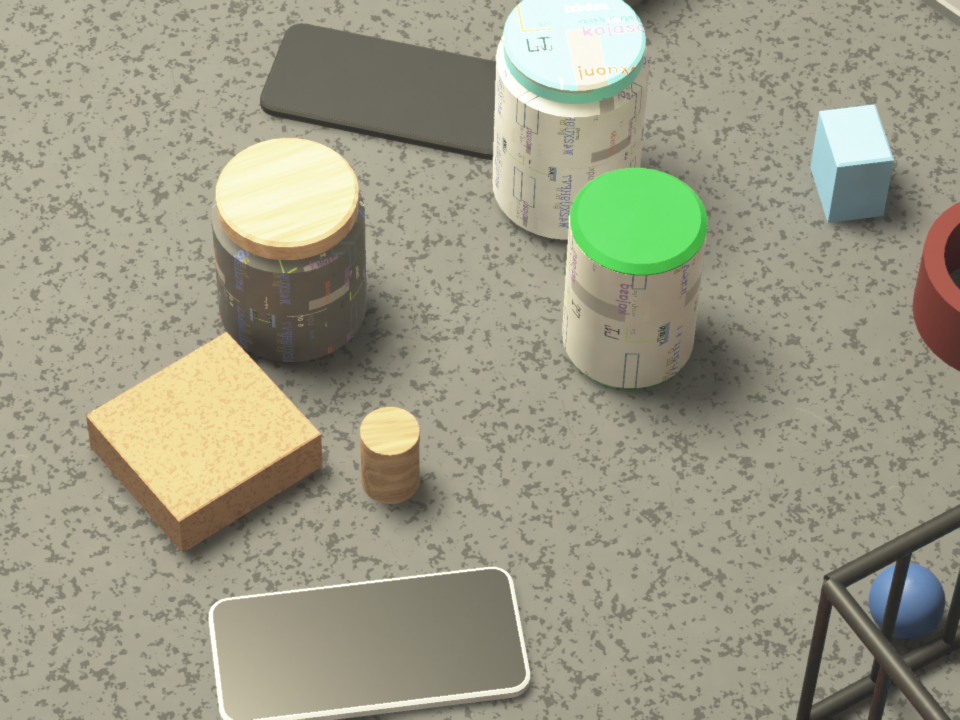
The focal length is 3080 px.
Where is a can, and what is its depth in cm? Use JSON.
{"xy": [633, 277], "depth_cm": 162.9}
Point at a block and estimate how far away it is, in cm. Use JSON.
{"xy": [851, 163], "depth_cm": 174.8}
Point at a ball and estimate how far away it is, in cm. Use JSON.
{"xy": [913, 604], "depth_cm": 158.9}
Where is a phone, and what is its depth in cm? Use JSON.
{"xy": [383, 90], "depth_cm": 183.3}
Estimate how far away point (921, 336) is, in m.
1.74
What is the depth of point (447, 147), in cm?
181.1
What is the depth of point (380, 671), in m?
1.59
